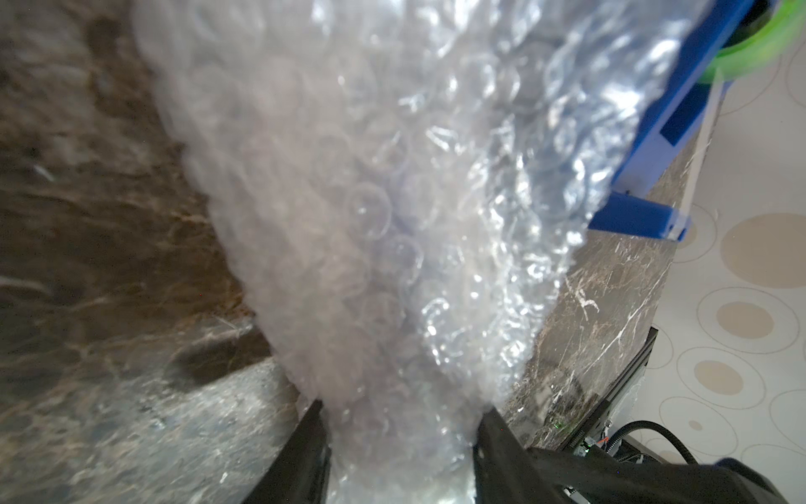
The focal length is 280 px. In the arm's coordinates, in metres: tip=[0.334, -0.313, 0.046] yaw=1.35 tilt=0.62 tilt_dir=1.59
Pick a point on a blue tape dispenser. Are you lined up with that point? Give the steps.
Blue tape dispenser: pixel (680, 130)
Spot straight below the gripper: (350, 348)
Offset right in the image ≈ 0.154 m
Offset up in the image ≈ 0.086 m
Image right, in the arm's axes = (cos(yaw), sin(yaw)) = (cos(1.35), sin(1.35)) = (0.219, 0.976)
Image up, in the arm's axes = (-sin(yaw), cos(yaw)) = (-0.976, 0.219)
Move = offset right · image right + offset up · image up = 0.154 · (0.219, 0.976) + 0.086 · (-0.976, 0.219) = (-0.050, 0.169) m
Target = tip + move = (0.334, -0.313) + (-0.050, 0.169) = (0.284, -0.144) m
Distance to move = √((-0.050)² + 0.169²) = 0.176 m
Lined up (within 0.02 m)? 0.176 ≥ 0.02, so no
